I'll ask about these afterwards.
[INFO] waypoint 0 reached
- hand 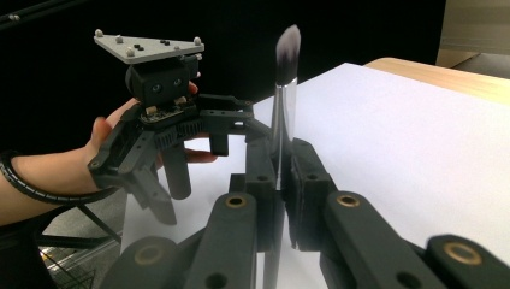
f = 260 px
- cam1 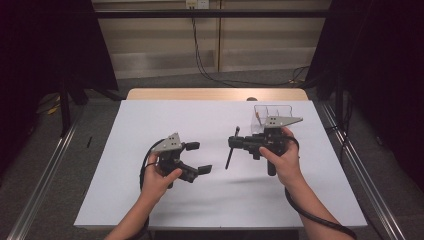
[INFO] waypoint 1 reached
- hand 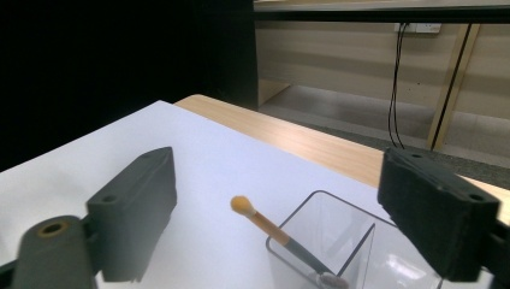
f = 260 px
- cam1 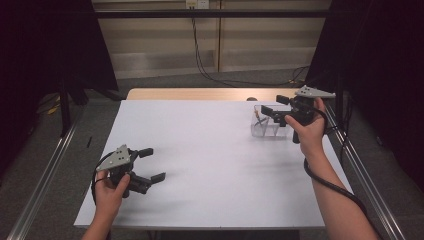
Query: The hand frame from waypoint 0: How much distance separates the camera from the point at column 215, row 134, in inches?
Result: Along the camera's viewing axis, the point at column 215, row 134 is 9.8 inches out.
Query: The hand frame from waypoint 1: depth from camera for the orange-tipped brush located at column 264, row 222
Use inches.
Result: Along the camera's viewing axis, the orange-tipped brush located at column 264, row 222 is 5.9 inches out.
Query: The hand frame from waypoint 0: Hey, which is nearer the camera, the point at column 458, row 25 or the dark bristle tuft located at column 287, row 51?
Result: The nearer to the camera, of the point at column 458, row 25 and the dark bristle tuft located at column 287, row 51, is the dark bristle tuft located at column 287, row 51.
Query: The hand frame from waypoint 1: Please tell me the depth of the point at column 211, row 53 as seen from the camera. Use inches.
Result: The point at column 211, row 53 lies at roughly 48.5 inches from the camera.
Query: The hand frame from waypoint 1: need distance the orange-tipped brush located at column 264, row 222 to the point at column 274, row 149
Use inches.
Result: Measured in 3D, the distance from the orange-tipped brush located at column 264, row 222 to the point at column 274, row 149 is 10.4 inches.
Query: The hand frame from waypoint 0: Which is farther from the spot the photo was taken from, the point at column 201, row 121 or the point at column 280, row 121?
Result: From the camera's viewpoint, the farther of the point at column 201, row 121 and the point at column 280, row 121 is the point at column 201, row 121.
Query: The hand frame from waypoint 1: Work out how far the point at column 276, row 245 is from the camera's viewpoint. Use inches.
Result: From where the picture was taken, the point at column 276, row 245 is about 6.3 inches away.
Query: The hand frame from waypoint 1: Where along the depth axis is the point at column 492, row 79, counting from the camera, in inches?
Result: The estimated depth of the point at column 492, row 79 from the camera is 41.9 inches.
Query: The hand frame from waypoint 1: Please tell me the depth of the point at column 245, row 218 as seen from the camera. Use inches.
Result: The distance between the lens and the point at column 245, row 218 is 11.9 inches.
